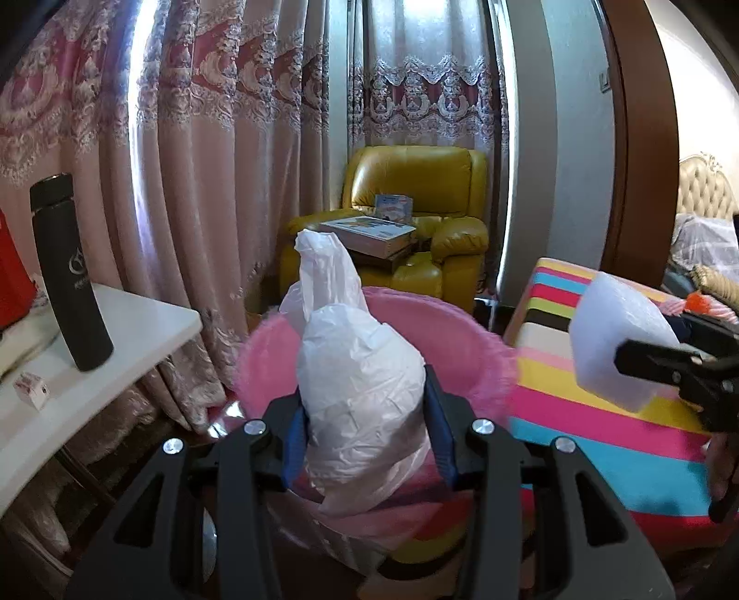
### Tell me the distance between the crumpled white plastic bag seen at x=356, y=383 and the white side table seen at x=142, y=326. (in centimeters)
I get 39.1 cm.

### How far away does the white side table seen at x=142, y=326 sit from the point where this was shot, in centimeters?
31.2 cm, roughly.

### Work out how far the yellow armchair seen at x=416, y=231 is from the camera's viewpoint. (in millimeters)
The depth is 1341 mm.

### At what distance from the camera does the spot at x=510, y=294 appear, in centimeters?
Estimated at 167.5 cm.

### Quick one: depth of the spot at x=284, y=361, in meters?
Roughly 0.295 m from the viewpoint.

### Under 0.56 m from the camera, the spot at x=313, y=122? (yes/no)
no

